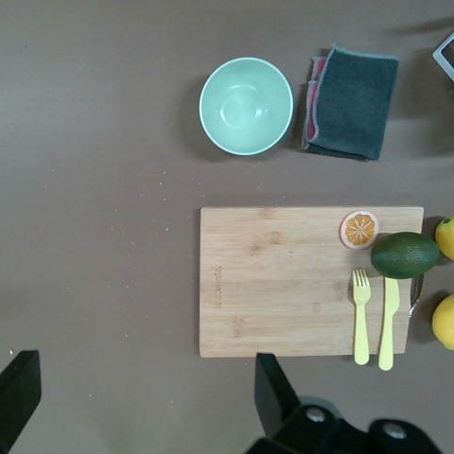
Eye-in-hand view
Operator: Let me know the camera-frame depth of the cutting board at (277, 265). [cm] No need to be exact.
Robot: ~54 cm.
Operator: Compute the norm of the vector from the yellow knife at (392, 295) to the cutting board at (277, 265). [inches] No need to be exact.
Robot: ~7 in.
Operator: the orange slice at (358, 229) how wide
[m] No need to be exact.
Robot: ~0.06 m.
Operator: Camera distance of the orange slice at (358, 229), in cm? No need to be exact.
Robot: ~53 cm.
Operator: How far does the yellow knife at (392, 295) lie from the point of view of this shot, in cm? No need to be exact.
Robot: ~55 cm.
